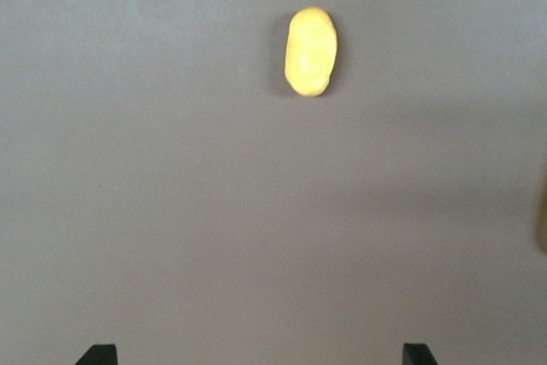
From one end to the other, the potato is roughly 9.2 cm.
Seen from the camera, the potato lies at a depth of 50.2 cm.
The estimated width of the potato is 5.7 cm.
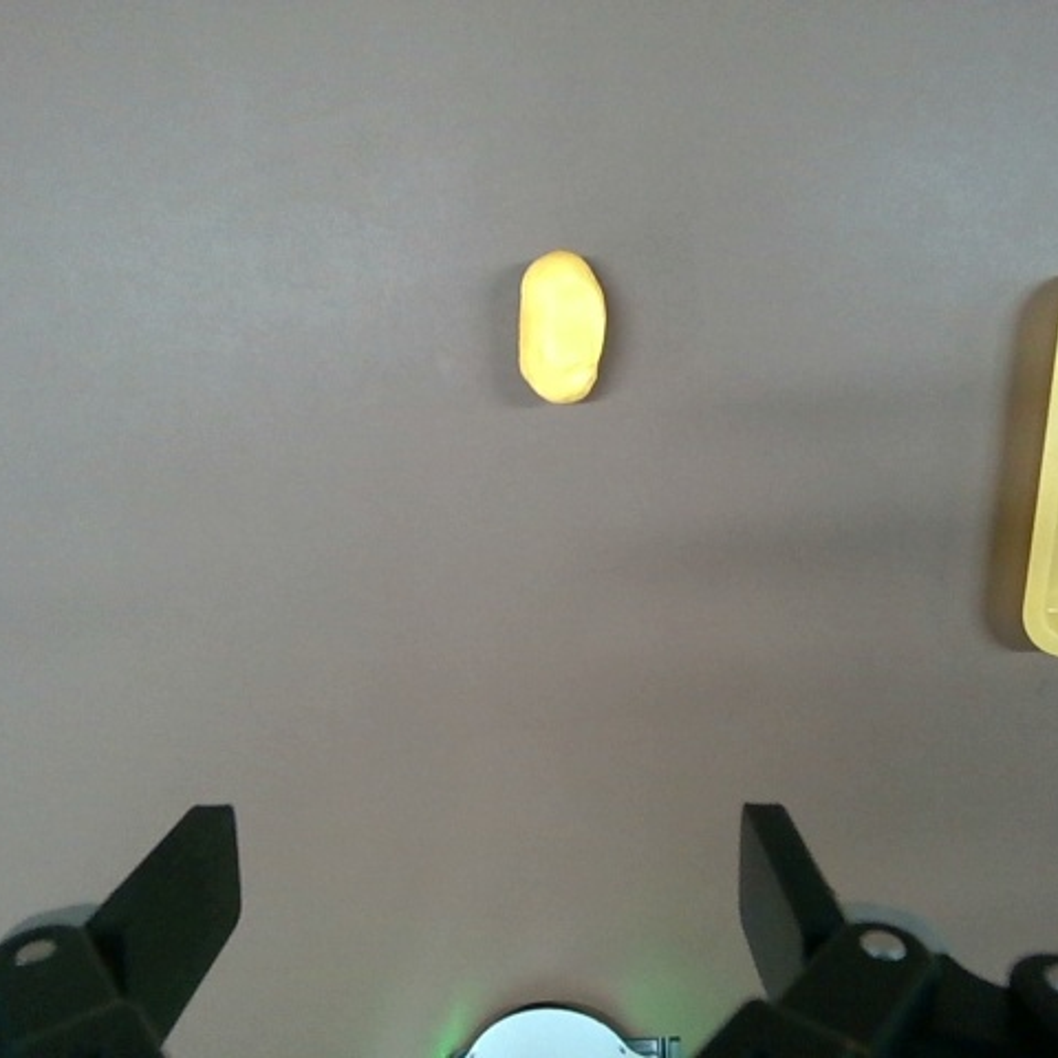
Seen from the camera, the potato lies at a depth of 51.4 cm.
